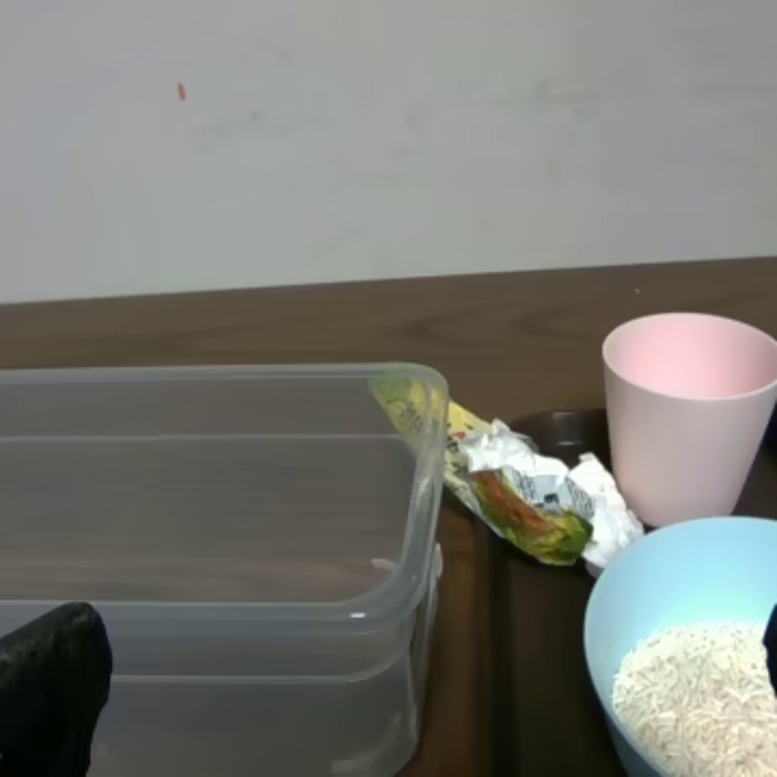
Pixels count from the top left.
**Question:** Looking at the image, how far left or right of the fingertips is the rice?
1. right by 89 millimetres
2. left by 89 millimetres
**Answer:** 1

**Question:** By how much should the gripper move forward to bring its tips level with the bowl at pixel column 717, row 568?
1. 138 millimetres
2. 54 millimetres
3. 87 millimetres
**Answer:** 1

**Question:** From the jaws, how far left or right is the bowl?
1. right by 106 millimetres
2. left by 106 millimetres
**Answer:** 1

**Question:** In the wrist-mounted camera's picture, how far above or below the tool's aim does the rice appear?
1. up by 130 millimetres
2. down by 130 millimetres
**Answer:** 2

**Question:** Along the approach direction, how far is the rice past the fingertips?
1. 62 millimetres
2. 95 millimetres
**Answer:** 2

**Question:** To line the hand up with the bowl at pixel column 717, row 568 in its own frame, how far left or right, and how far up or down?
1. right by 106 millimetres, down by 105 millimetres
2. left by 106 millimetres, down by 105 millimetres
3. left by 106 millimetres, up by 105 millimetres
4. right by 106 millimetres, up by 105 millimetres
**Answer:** 1

